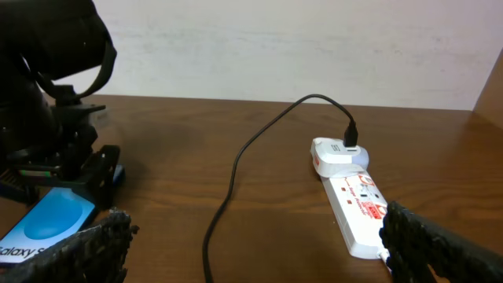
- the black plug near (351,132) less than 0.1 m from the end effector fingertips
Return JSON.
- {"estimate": false}
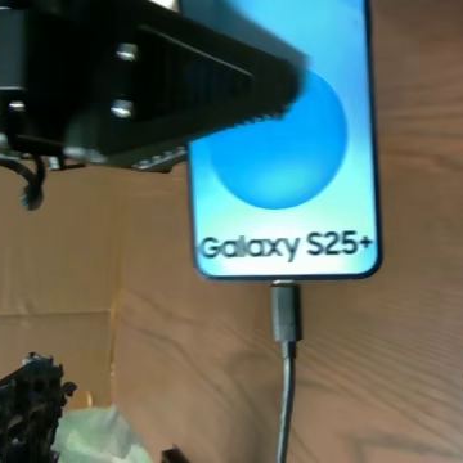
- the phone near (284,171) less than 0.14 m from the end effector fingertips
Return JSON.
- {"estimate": true}
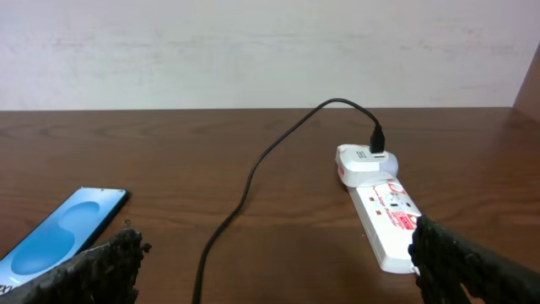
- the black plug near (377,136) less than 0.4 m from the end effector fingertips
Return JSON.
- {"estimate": true}
